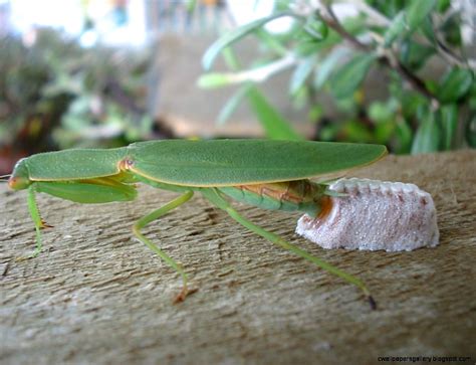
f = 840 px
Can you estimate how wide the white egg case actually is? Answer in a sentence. I'd estimate 8 millimetres.
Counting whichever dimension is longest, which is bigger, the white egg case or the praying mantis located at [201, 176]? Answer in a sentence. The praying mantis comes out bigger.
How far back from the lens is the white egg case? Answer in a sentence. The camera is 96 millimetres from the white egg case.
